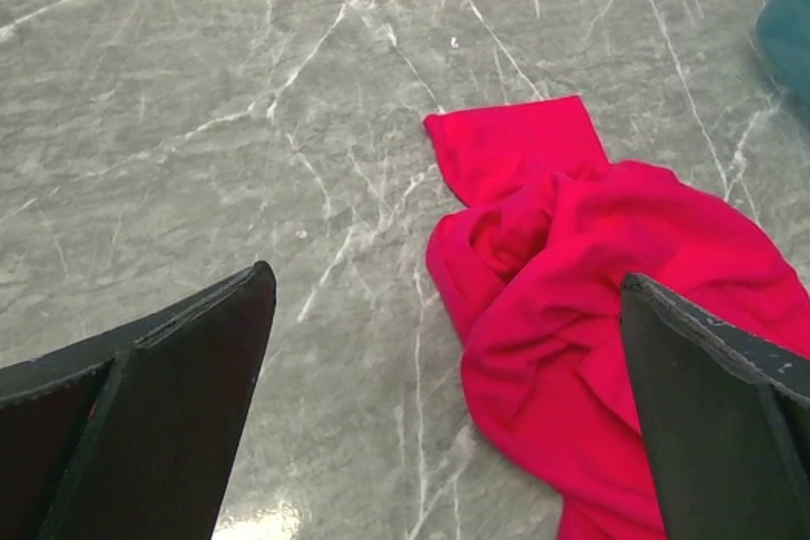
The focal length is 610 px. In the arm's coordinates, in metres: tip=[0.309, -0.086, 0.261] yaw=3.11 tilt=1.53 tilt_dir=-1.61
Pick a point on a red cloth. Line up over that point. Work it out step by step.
Red cloth: at (529, 263)
Where the gripper would land: (368, 498)
Error right in the picture ~ 0.077 m
Error up in the picture ~ 0.119 m
Picture right, in the arm's axes = (cos(yaw), sin(yaw)) = (cos(3.11), sin(3.11)) = (-1.000, 0.032)
Picture up, in the arm's axes = (-sin(yaw), cos(yaw)) = (-0.032, -1.000)
Move = error right * picture right + error up * picture up = 0.077 * (-1.000, 0.032) + 0.119 * (-0.032, -1.000) = (-0.081, -0.117) m
Target = tip + move = (0.309, -0.086) + (-0.081, -0.117) = (0.228, -0.203) m
Distance to move = sqrt((-0.081)**2 + (-0.117)**2) = 0.142 m
Lined up to begin with (within 0.02 m)? 0.142 >= 0.02, so no
